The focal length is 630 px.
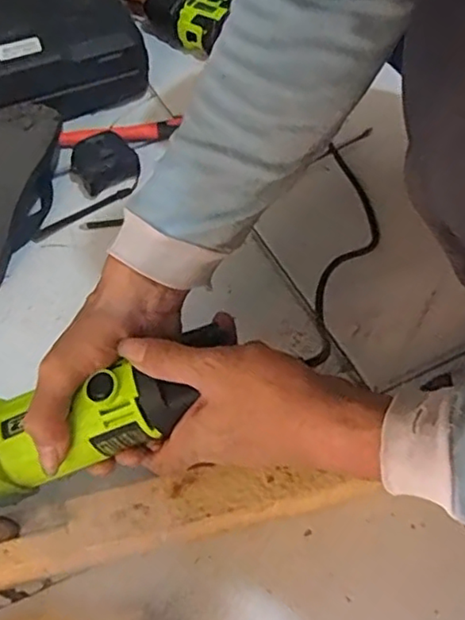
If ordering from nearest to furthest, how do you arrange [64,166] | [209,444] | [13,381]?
1. [209,444]
2. [13,381]
3. [64,166]

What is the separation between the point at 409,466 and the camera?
12.39 inches

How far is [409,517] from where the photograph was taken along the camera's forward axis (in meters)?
0.506

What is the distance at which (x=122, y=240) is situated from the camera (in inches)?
16.02

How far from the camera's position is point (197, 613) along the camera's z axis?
0.465 meters

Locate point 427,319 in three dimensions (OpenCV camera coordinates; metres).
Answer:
(0.181, 0.008, 0.605)

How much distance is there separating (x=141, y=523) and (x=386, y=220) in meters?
0.386

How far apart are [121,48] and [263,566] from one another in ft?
1.892

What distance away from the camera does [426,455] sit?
311 millimetres

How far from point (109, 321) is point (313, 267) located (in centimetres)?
28.2

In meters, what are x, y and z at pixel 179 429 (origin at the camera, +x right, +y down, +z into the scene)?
(-0.033, 0.073, 0.385)

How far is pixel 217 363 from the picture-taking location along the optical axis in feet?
1.176

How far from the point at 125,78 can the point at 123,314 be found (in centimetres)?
45.9

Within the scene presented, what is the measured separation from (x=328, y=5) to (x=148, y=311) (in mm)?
214

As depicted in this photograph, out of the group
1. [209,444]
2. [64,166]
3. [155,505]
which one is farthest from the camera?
[64,166]

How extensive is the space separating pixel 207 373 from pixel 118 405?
68 mm

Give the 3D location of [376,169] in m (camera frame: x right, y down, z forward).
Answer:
(0.149, -0.146, 0.660)

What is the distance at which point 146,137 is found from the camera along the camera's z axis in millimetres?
733

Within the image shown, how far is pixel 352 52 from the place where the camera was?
14.63 inches

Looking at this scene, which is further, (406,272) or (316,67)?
(406,272)

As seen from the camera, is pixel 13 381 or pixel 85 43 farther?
pixel 85 43

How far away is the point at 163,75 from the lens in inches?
33.03
